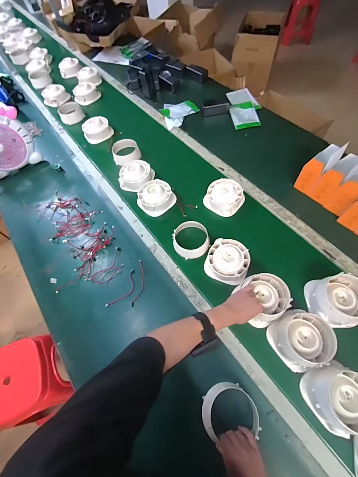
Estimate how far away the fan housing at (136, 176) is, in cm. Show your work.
Opposite edges: (118, 176), (154, 176)
True size: about 15.1 cm
Apparent size = 154 - 118 = 36 px
Focal length: about 220 px
Distance = focal length * true size / apparent size = 220 * 15.1 / 36 = 92.3 cm
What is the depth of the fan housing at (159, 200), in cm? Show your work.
Opposite edges: (141, 209), (170, 186)
True size: about 14.6 cm
Apparent size = sqrt((170 - 141)^2 + (209 - 186)^2) = 37 px
Distance = focal length * true size / apparent size = 220 * 14.6 / 37 = 86.8 cm
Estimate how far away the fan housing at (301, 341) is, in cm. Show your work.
Opposite edges: (286, 311), (327, 364)
True size: about 17.6 cm
Apparent size = sqrt((327 - 286)^2 + (364 - 311)^2) = 67 px
Distance = focal length * true size / apparent size = 220 * 17.6 / 67 = 57.8 cm
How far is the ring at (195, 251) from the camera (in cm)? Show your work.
Opposite edges: (191, 221), (191, 259)
True size: about 13.4 cm
Apparent size = 259 - 221 = 38 px
Distance = focal length * true size / apparent size = 220 * 13.4 / 38 = 77.6 cm
